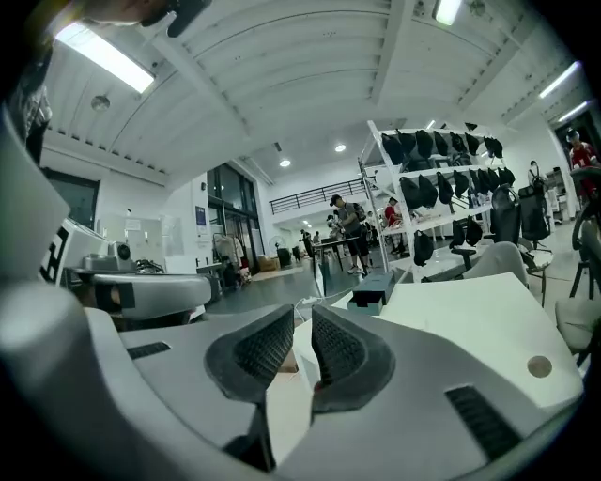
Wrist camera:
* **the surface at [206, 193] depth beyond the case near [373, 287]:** 2.68 m.
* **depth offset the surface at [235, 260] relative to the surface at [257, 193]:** -2.60 m.
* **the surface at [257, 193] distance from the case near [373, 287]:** 6.44 m.
